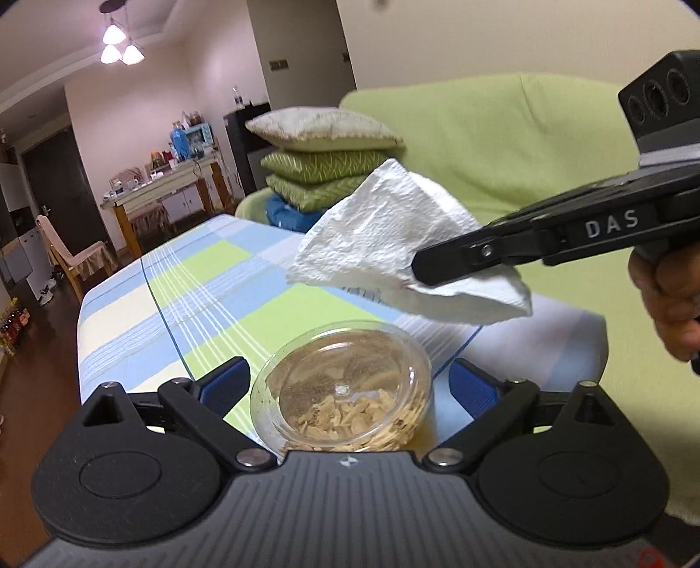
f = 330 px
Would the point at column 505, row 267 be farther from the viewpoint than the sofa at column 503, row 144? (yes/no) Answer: No.
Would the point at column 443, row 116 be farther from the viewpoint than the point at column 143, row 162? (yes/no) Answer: No.
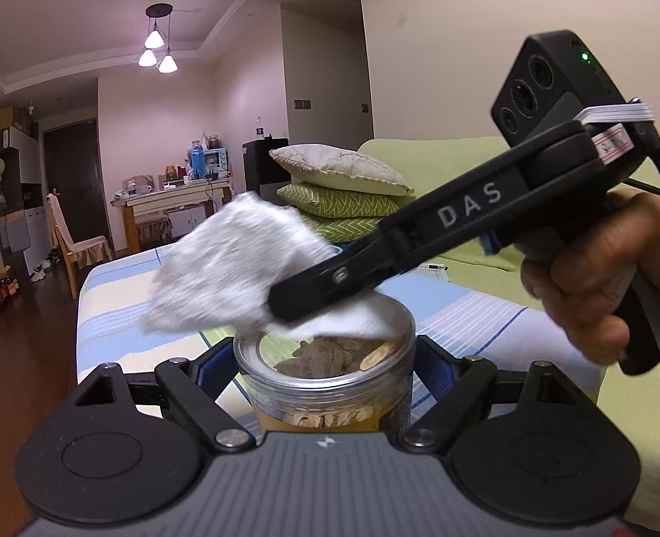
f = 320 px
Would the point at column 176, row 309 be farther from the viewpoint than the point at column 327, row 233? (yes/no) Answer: No.
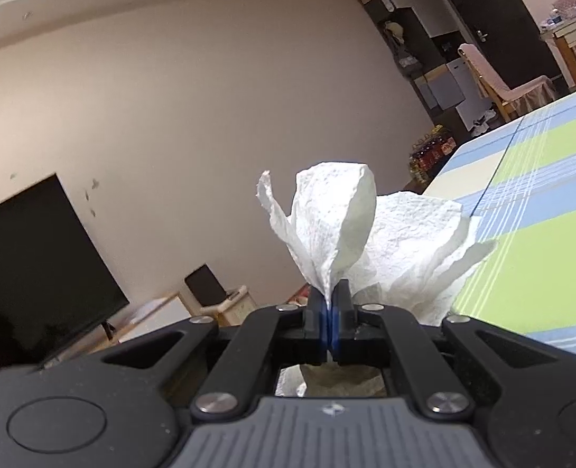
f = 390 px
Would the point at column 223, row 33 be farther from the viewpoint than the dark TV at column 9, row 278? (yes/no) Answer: Yes.
